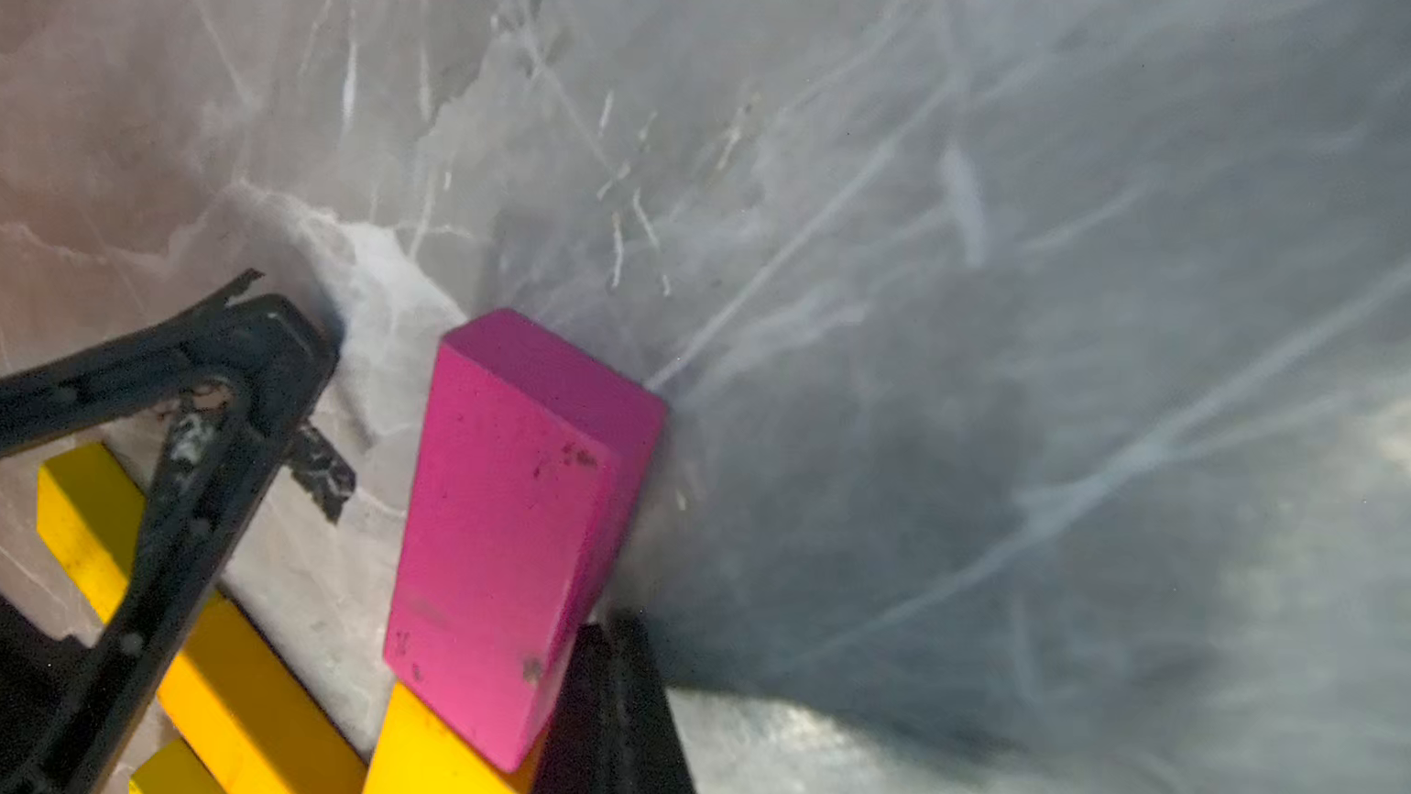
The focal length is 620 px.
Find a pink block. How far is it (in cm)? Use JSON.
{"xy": [538, 443], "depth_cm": 7.9}
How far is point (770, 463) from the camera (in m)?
0.08
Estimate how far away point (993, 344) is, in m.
0.06
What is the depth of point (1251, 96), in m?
0.05
